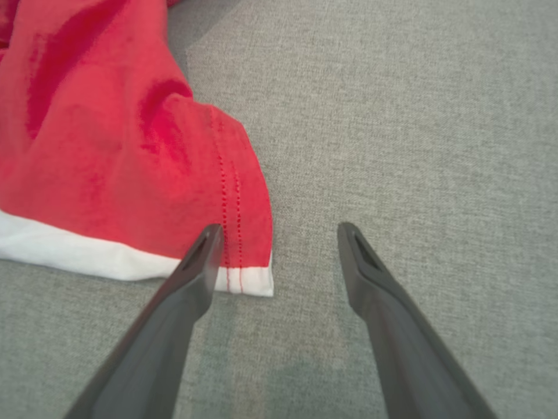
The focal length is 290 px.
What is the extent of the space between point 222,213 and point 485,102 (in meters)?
0.14

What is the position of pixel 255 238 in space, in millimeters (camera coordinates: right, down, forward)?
(-9, 11, 108)

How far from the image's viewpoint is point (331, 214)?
128mm

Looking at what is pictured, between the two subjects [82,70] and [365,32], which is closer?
[82,70]

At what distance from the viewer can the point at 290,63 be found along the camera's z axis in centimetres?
16.0

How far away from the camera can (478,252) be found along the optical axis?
0.396ft

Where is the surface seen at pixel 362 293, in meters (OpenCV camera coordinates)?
(0.024, 0.024, 0.084)

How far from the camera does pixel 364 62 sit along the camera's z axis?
158mm

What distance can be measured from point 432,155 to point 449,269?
0.05 meters

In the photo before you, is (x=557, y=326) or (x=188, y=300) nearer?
(x=188, y=300)

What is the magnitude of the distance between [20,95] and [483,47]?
237mm

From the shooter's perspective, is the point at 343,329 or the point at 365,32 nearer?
the point at 343,329

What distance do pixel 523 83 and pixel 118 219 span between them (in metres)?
0.21

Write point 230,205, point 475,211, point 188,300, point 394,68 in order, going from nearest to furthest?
1. point 188,300
2. point 230,205
3. point 475,211
4. point 394,68

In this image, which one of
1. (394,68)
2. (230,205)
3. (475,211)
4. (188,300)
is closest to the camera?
(188,300)

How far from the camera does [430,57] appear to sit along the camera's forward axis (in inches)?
6.27

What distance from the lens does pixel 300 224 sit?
0.13 m

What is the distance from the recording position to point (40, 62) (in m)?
0.12

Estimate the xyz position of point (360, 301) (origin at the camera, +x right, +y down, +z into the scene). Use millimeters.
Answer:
(24, 27, 85)

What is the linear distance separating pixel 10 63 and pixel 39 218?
0.224 ft

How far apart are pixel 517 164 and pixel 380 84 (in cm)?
7.5

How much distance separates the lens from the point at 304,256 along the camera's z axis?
12.3cm

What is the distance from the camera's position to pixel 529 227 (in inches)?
4.86
